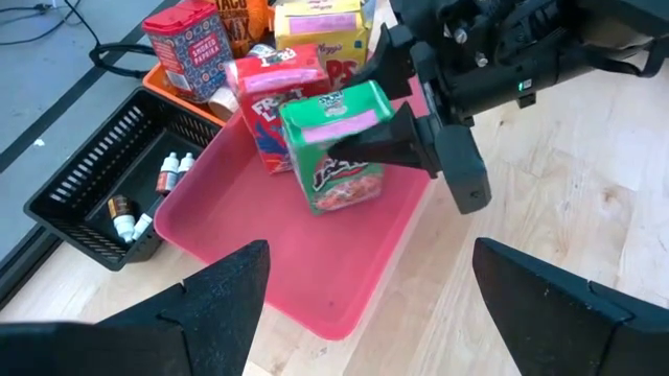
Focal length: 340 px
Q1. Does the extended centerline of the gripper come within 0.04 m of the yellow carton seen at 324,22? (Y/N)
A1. N.

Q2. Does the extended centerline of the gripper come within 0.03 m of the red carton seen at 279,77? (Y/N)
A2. N.

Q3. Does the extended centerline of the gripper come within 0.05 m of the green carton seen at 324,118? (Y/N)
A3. Y.

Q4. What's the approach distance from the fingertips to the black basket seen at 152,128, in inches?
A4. Depth-wise, along the approach, the black basket seen at 152,128 lies in front of the fingers by 10.6 in.

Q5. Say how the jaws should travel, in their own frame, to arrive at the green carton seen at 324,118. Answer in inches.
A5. The fingertips will meet the green carton seen at 324,118 after a gripper-frame move of 0.8 in to the left, 0.8 in up and 5.9 in forward.

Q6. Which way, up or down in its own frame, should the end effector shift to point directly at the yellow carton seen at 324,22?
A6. In the end effector's frame, pointing straight at the yellow carton seen at 324,22 requires the gripper to move up.

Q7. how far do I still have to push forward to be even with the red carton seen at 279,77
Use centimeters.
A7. The forward offset of the red carton seen at 279,77 from the gripper's fingertips along the approach axis is 16.7 cm.

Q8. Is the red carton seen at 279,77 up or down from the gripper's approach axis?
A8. To aim directly at the red carton seen at 279,77, the end effector must shift, in its own frame, up.

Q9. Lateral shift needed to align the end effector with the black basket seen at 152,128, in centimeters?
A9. Compared with the fingertips, the black basket seen at 152,128 sits off to the side by 21.3 cm to the left.

